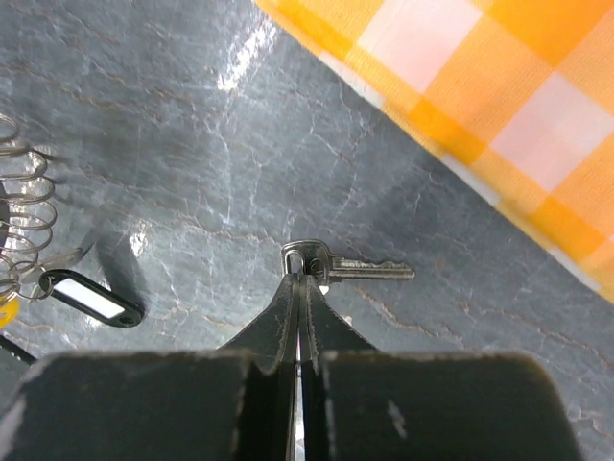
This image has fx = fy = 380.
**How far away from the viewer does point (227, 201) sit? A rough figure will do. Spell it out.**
fifteen centimetres

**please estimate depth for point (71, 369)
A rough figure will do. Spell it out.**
three centimetres

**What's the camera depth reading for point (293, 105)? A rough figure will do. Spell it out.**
thirteen centimetres

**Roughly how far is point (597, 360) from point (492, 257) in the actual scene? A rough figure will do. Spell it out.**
six centimetres

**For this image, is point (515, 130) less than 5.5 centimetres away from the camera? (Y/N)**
N

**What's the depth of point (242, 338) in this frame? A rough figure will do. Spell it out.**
nine centimetres

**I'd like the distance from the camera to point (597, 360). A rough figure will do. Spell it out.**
fifteen centimetres

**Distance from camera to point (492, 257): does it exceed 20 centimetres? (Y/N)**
N

